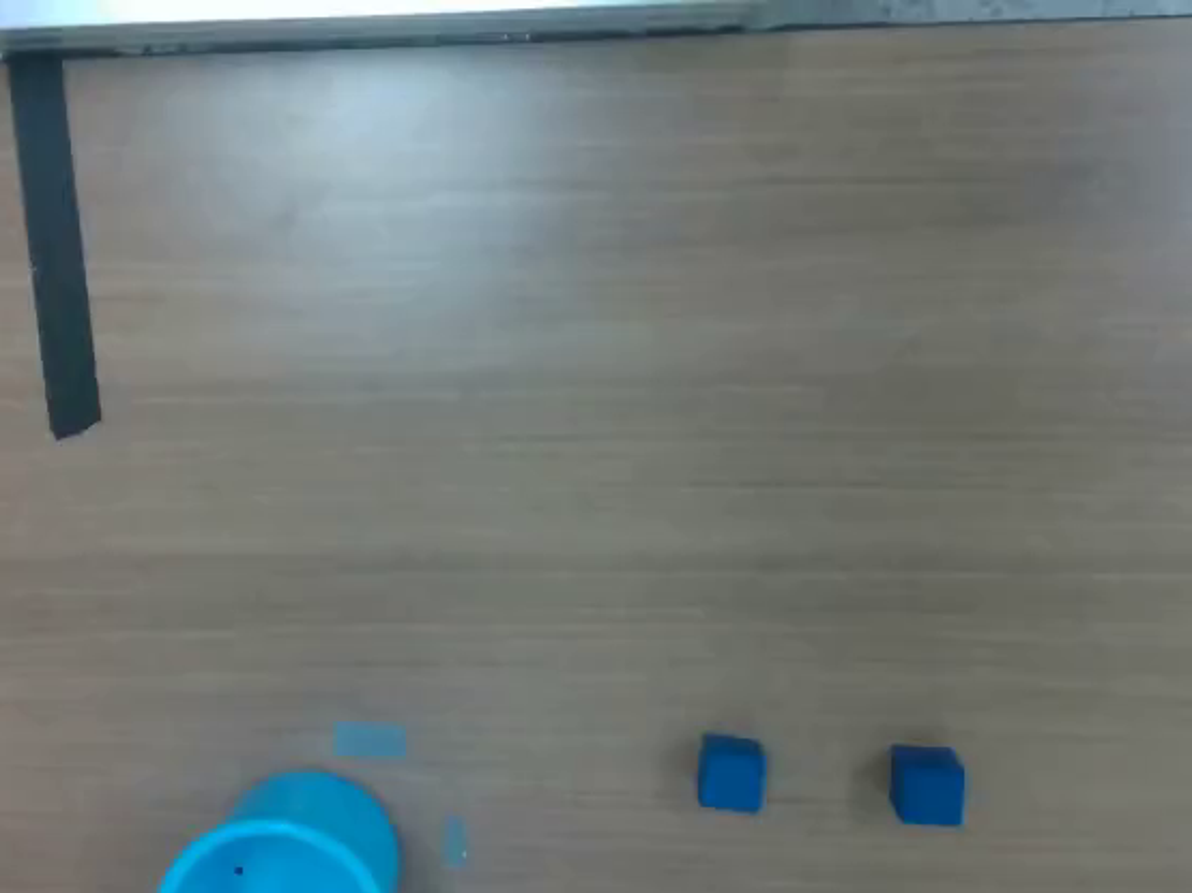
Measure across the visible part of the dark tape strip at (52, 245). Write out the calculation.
Physical span ≈ 2.3 cm
Edges: (28, 249), (81, 242)
Apparent span = √((81 − 28)² + (249 − 242)²) = 53 px
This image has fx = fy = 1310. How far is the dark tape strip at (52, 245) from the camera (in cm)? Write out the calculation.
Distance = focal length × physical span ÷ apparent span = 1310 × 2.3 ÷ 53 = 56.8 cm
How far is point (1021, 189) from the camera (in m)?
0.53
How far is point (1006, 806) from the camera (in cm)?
58.7
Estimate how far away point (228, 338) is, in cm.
56.4
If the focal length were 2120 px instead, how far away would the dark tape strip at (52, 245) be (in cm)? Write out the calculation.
Distance = focal length × physical span ÷ apparent span = 2120 × 2.3 ÷ 53 = 92.0 cm
